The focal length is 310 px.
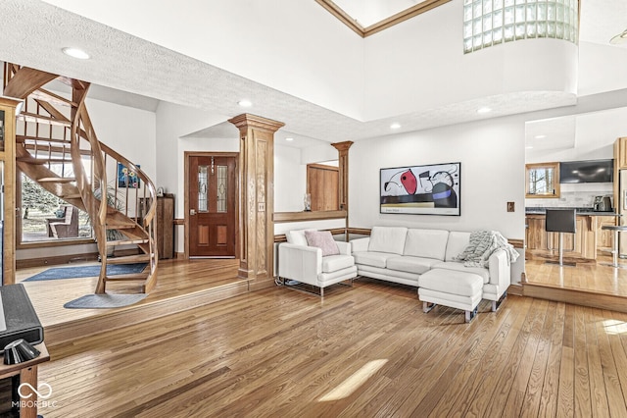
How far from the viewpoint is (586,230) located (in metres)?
5.67

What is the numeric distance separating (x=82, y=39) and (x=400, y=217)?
15.5ft

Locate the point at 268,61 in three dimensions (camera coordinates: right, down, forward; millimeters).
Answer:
(-463, -1532, 3215)

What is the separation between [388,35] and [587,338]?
4.10 meters

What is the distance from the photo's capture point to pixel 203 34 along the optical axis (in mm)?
2648

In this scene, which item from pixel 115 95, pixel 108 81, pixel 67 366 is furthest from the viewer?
pixel 115 95

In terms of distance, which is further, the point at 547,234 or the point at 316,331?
the point at 547,234

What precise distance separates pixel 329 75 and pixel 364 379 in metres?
3.39

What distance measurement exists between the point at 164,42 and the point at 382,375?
302 centimetres

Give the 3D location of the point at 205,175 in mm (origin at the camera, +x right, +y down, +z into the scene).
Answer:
(-2169, -677, 6199)

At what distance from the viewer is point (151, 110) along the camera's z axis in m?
6.63

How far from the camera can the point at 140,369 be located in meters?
2.36

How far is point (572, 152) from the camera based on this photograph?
266 inches

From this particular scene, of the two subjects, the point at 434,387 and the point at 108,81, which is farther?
the point at 108,81

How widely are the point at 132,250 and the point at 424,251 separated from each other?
5.68 metres

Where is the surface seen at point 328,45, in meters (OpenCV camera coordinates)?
(0.19, -2.06, 3.91)

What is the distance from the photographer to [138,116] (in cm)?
647

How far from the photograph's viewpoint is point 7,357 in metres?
1.26

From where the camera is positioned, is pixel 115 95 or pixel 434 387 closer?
pixel 434 387

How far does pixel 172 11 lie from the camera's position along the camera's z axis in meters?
2.45

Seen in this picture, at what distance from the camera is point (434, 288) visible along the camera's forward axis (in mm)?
3502

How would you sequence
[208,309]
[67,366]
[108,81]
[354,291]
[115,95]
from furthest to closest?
1. [115,95]
2. [354,291]
3. [208,309]
4. [108,81]
5. [67,366]

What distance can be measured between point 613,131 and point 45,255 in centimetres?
1118
